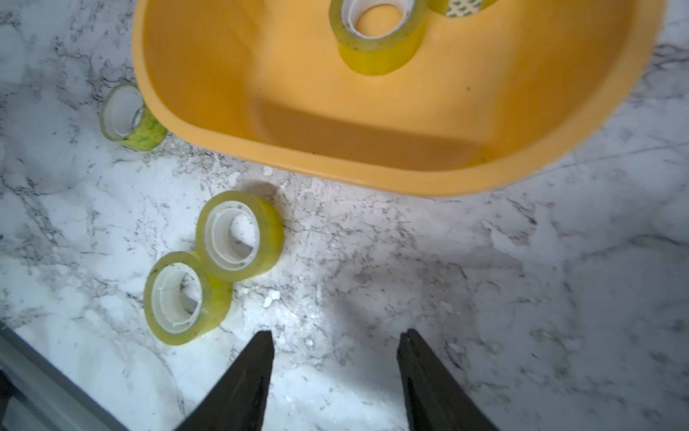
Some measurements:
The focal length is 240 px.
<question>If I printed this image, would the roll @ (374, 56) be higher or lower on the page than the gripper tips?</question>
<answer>higher</answer>
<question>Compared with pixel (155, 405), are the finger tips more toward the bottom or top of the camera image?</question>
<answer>top</answer>
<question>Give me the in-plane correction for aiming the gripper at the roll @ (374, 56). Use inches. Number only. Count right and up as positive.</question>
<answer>[0.7, 3.9]</answer>
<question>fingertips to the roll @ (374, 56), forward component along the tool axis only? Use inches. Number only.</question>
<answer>3.2</answer>
